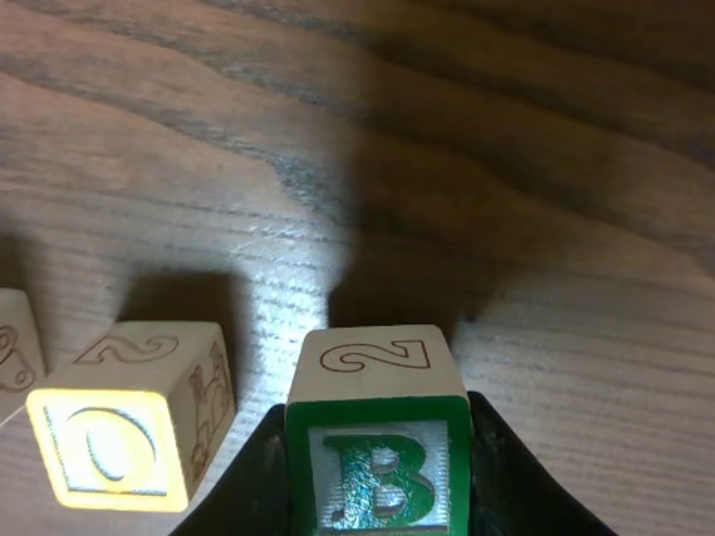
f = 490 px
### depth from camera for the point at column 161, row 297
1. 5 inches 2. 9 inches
1.

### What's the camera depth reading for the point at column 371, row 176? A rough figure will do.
4 inches.

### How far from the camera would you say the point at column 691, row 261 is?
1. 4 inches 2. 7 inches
1.

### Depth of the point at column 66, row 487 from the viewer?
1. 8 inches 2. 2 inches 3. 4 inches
3.

